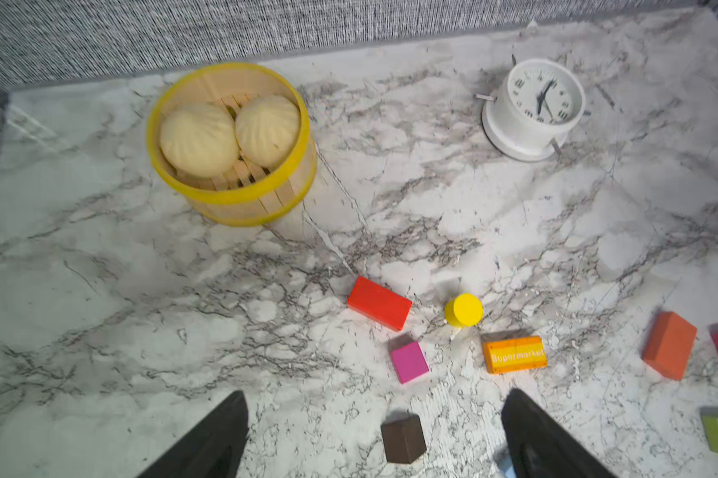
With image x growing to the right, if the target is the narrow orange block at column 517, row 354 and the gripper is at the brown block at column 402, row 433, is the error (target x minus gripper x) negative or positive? Positive
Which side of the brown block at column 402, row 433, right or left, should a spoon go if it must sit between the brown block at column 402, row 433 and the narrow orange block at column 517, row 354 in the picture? Right
